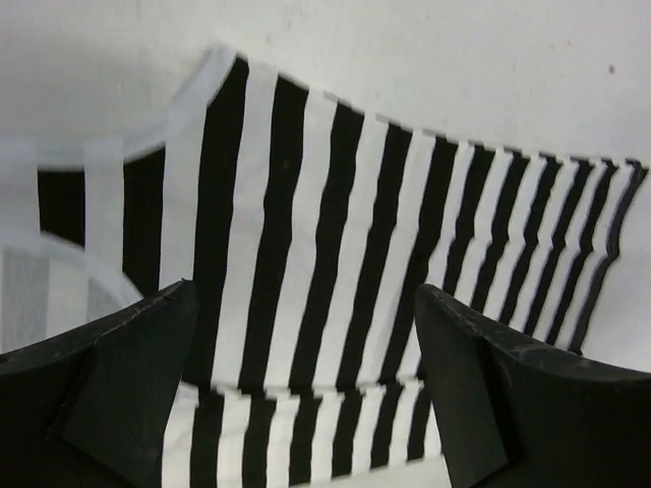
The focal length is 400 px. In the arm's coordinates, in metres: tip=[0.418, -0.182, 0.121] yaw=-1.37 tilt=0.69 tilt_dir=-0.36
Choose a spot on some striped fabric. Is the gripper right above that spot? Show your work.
Striped fabric: pixel (306, 210)
Where the gripper would land: (240, 225)
Error right in the image ≈ 0.042 m
Error up in the image ≈ 0.006 m
Image right, in the arm's axes = (cos(yaw), sin(yaw)) = (cos(-1.37), sin(-1.37)) = (0.199, -0.980)
Image up, in the arm's axes = (-sin(yaw), cos(yaw)) = (0.980, 0.199)
Move = error right × image right + error up × image up = 0.042 × (0.199, -0.980) + 0.006 × (0.980, 0.199) = (0.014, -0.040) m
Target = tip + move = (0.418, -0.182) + (0.014, -0.040) = (0.432, -0.222) m
Length of the move = √(0.014² + (-0.040)²) = 0.042 m
Lined up (within 0.02 m)? 0.042 ≥ 0.02, so no
